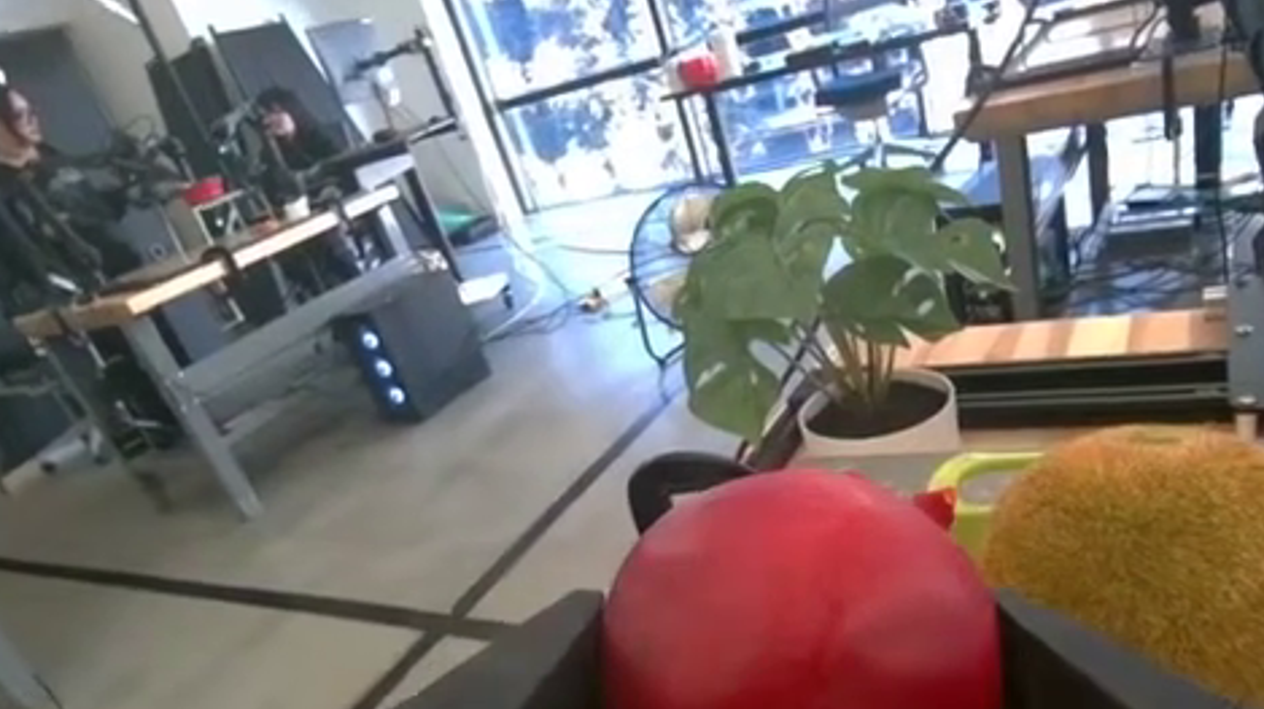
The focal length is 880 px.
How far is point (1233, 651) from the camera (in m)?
0.127
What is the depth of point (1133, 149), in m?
2.800
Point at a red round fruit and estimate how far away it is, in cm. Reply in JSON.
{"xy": [801, 642], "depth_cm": 8.7}
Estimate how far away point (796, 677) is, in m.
0.086
